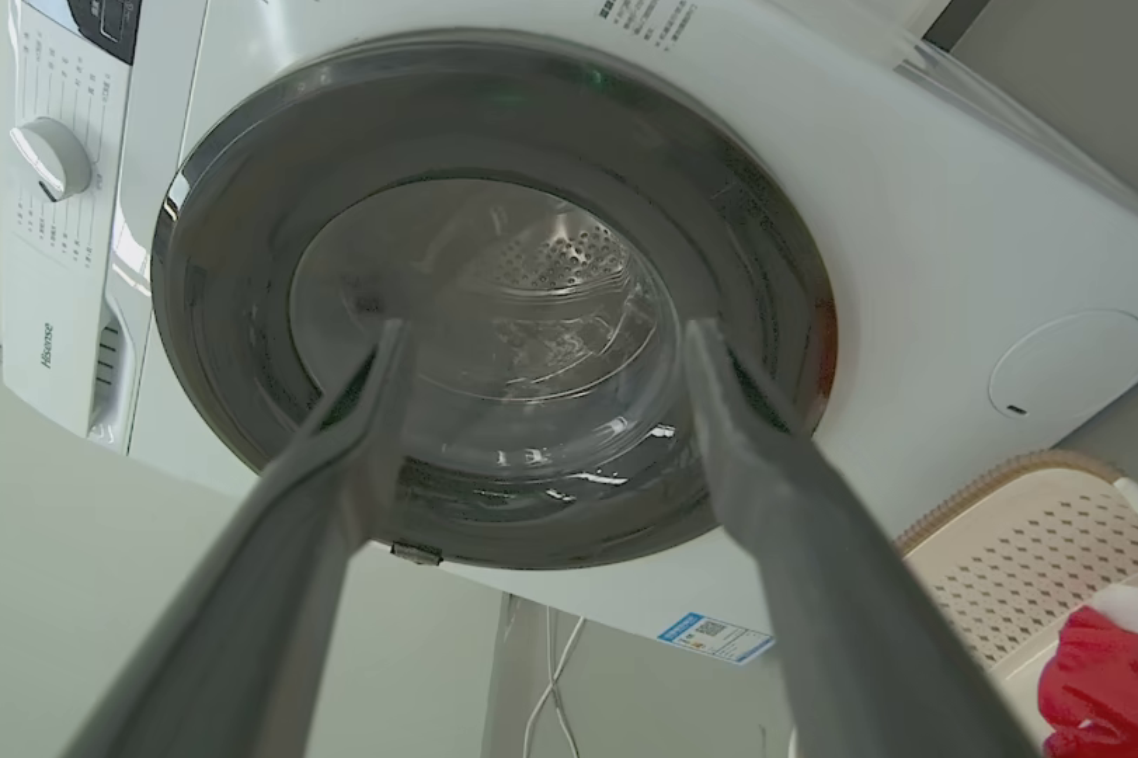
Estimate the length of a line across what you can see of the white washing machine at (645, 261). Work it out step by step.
Physical span ≈ 82.8 cm
Edge pixels: (14, 49), (1092, 412)
Apparent span = √((1092 − 14)² + (412 − 49)²) = 1137 px
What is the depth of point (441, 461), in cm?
64.3
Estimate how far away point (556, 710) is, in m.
1.268
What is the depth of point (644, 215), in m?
0.428
